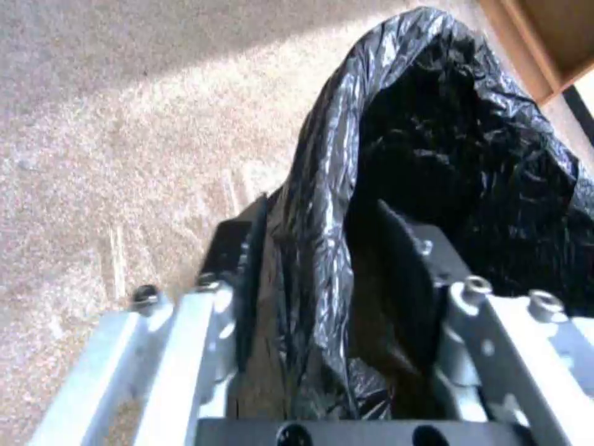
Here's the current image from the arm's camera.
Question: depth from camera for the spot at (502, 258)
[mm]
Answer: 206mm

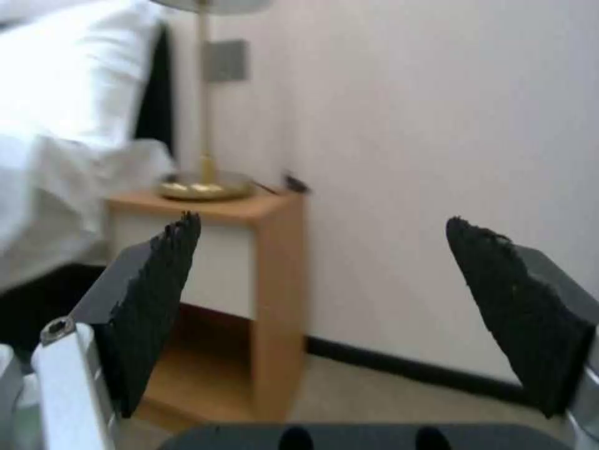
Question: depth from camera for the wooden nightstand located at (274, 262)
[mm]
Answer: 686mm

